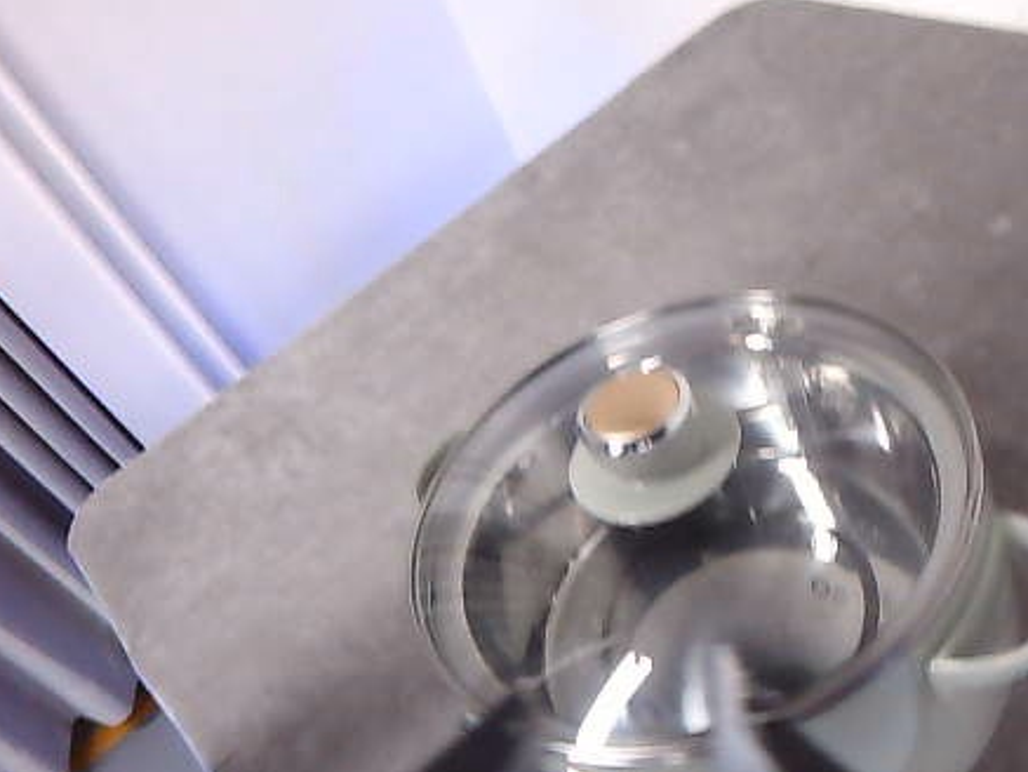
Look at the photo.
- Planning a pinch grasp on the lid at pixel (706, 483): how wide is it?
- Around 0.233 metres across.
